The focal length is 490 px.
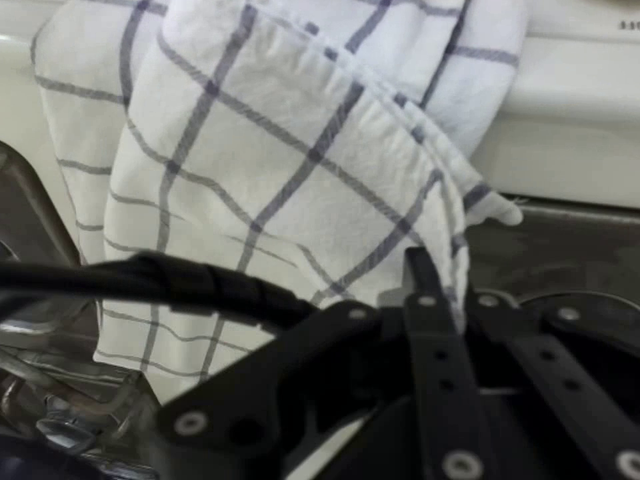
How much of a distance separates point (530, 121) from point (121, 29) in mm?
144

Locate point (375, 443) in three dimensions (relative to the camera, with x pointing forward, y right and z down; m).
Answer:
(0.079, 0.009, 0.033)

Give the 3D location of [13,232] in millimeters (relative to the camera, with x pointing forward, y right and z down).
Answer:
(272, -165, -4)

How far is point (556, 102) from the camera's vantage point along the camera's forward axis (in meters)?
0.15

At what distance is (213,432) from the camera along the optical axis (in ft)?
0.27

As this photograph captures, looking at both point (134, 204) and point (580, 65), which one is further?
point (134, 204)

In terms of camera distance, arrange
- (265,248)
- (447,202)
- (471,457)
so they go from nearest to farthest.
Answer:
(471,457) < (447,202) < (265,248)

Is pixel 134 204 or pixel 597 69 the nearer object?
pixel 597 69

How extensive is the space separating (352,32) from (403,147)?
1.73 inches

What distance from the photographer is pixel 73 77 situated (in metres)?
0.18

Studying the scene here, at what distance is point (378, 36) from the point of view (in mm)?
162

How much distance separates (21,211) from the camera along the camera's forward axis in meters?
0.26

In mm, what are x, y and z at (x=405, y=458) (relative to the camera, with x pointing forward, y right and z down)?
(77, 14, 35)

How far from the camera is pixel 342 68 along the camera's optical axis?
15.6 cm

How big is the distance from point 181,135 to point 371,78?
69mm

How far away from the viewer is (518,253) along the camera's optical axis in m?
0.20

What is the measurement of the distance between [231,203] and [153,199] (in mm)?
34

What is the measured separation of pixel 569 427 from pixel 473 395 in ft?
0.05

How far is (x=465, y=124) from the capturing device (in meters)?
0.16

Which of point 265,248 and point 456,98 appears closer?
point 456,98

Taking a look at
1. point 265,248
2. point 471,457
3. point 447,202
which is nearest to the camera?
point 471,457

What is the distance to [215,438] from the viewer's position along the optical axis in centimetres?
8.0

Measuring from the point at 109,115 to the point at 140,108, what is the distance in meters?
0.02
